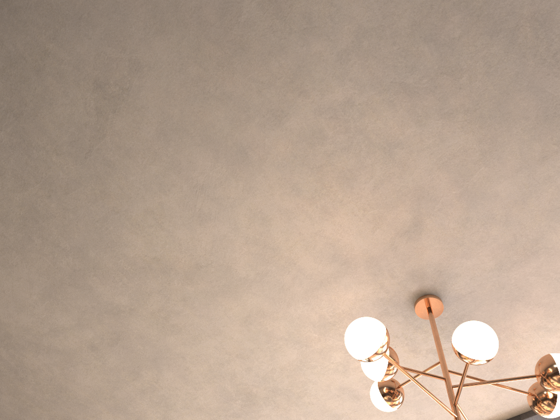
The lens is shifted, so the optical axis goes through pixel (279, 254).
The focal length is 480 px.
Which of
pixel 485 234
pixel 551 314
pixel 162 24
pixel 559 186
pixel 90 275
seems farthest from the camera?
pixel 90 275

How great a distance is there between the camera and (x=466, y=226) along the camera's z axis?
106 inches

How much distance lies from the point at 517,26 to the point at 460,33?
0.25m

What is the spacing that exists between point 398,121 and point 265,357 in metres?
1.82

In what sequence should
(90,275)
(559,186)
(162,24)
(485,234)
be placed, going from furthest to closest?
(90,275)
(485,234)
(559,186)
(162,24)

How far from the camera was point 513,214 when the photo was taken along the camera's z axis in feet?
8.61

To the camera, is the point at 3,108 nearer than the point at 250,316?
Yes

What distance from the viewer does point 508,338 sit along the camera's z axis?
10.0 feet

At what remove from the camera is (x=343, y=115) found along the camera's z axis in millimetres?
2446

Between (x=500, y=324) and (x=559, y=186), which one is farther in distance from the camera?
(x=500, y=324)

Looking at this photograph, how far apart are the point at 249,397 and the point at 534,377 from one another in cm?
199

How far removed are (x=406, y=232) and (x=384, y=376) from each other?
0.84 meters

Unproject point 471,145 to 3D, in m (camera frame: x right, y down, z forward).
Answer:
(0.98, -0.55, 2.46)

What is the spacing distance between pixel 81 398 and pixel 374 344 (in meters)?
2.78

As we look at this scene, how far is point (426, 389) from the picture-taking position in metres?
2.18

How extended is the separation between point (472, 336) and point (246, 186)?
1404mm

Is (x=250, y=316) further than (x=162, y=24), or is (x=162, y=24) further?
(x=250, y=316)

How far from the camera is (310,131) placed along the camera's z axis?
98.7 inches

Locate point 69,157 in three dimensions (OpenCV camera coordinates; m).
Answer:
(-1.19, -0.55, 2.73)

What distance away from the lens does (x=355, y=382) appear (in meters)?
3.40

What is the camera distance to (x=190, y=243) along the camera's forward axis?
2.94m

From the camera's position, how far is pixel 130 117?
257cm

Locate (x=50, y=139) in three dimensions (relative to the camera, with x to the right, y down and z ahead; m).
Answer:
(-1.28, -0.64, 2.69)
